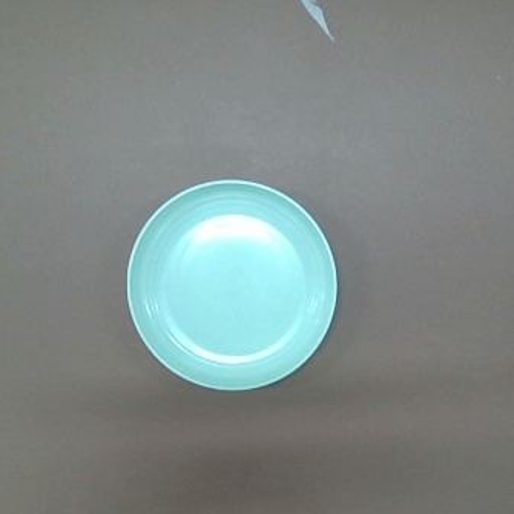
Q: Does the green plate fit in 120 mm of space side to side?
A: No
